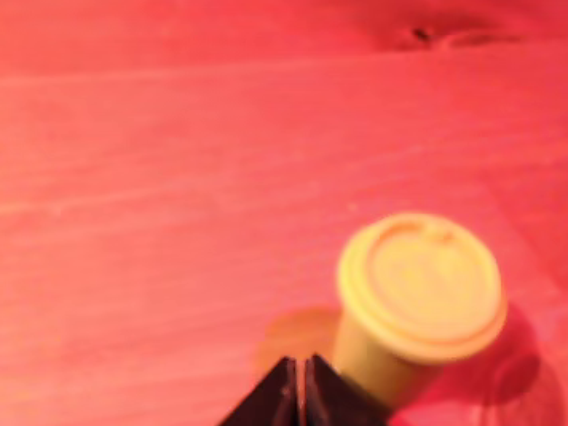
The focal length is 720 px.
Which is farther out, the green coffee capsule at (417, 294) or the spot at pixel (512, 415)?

the spot at pixel (512, 415)

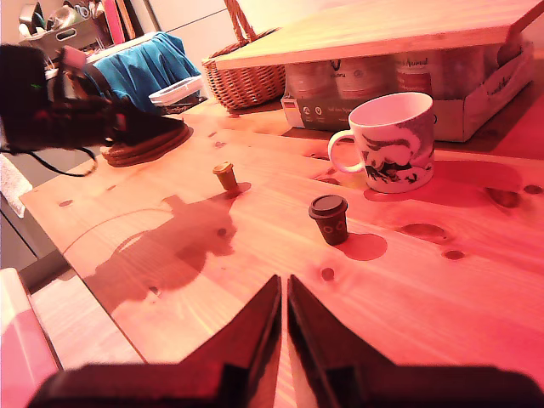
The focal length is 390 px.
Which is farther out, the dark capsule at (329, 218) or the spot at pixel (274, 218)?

the spot at pixel (274, 218)

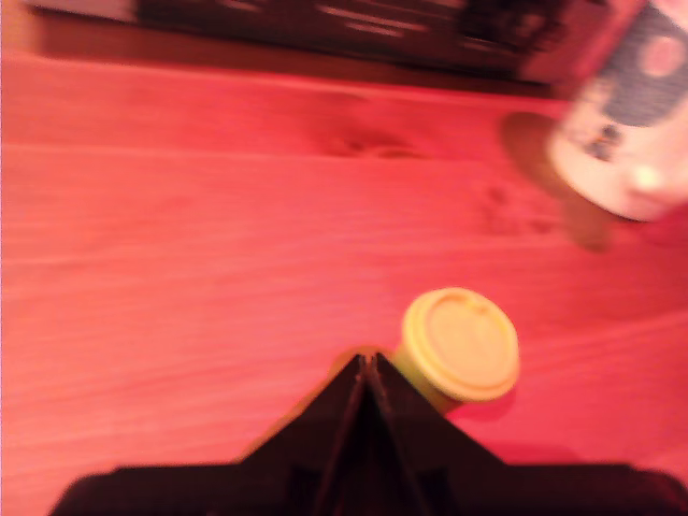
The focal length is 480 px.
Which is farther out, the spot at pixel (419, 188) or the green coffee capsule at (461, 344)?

the spot at pixel (419, 188)

